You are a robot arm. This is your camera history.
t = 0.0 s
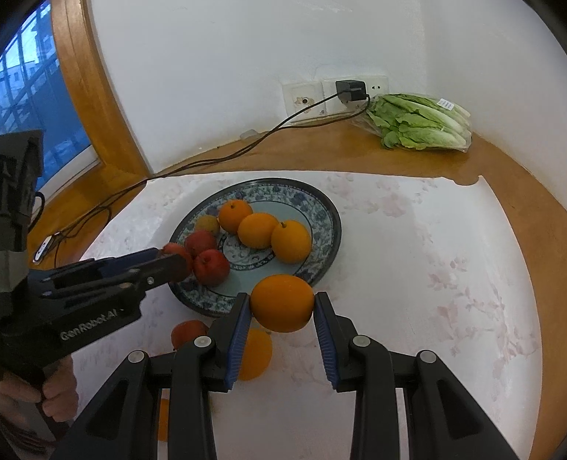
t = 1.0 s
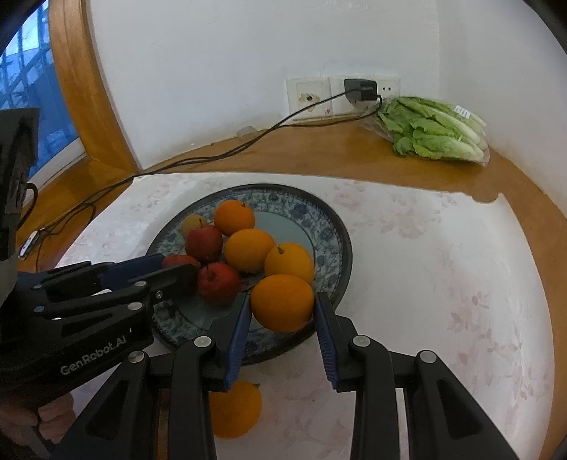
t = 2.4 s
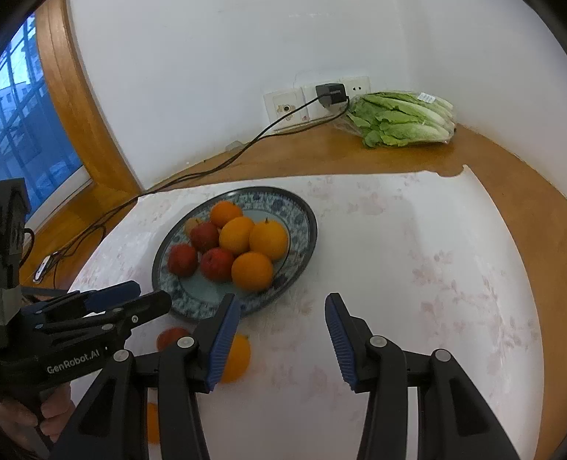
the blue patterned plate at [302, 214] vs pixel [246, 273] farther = The blue patterned plate at [302, 214]
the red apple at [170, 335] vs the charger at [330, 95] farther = The charger
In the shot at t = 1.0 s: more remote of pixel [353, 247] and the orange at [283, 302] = Pixel [353, 247]
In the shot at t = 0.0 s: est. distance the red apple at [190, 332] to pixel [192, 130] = 41 cm
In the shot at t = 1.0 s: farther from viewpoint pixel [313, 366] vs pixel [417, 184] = Pixel [417, 184]
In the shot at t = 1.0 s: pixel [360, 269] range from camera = 17 cm
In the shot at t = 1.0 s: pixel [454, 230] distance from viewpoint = 17 cm
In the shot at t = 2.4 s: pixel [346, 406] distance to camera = 11 cm
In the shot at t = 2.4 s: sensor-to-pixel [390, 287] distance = 16 cm
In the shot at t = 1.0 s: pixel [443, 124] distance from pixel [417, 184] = 14 cm
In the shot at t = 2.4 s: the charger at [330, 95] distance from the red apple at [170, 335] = 46 cm
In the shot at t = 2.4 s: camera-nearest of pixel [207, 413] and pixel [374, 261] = Pixel [207, 413]
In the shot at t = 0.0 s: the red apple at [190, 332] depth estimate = 14 cm
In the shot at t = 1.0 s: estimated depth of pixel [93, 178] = 35 cm
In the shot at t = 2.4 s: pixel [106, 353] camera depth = 8 cm
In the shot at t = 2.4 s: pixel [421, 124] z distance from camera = 29 cm
